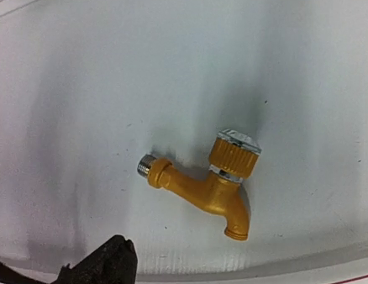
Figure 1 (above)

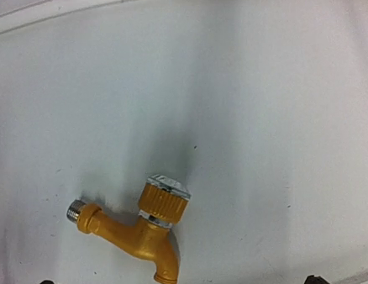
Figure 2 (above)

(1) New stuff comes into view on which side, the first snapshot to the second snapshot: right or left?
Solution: right
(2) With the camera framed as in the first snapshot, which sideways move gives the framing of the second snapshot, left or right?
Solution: right
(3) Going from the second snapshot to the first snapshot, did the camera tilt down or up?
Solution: down
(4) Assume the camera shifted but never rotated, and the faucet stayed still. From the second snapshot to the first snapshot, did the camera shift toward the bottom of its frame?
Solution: yes
